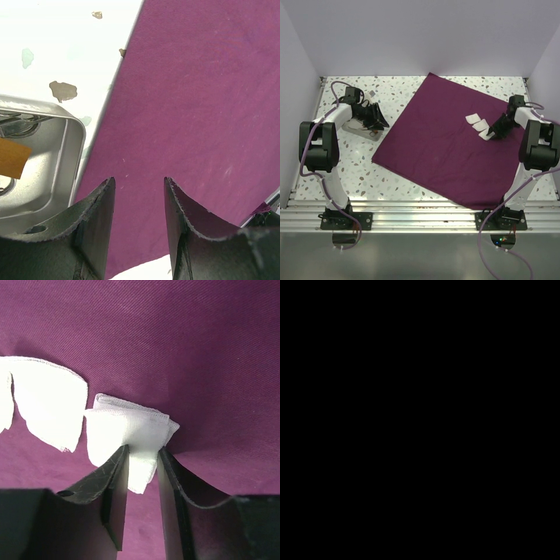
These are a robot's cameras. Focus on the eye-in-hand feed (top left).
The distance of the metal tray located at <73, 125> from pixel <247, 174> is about 38 cm.
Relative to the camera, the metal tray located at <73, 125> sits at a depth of 16 cm.
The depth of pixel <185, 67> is 22 cm.
